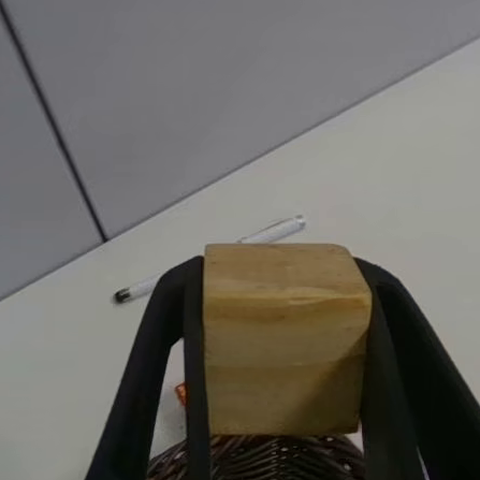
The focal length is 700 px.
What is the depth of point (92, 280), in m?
0.48
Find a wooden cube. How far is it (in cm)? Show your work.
Location: (251, 313)
Edge pixels: (204, 339), (365, 339)
Size in the image = 365 - 204 = 161 px
True size: about 2.5 cm
Depth = focal length * true size / size in the image = 700 * 2.5 / 161 = 10.9 cm
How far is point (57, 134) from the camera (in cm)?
39.4
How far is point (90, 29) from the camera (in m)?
0.35
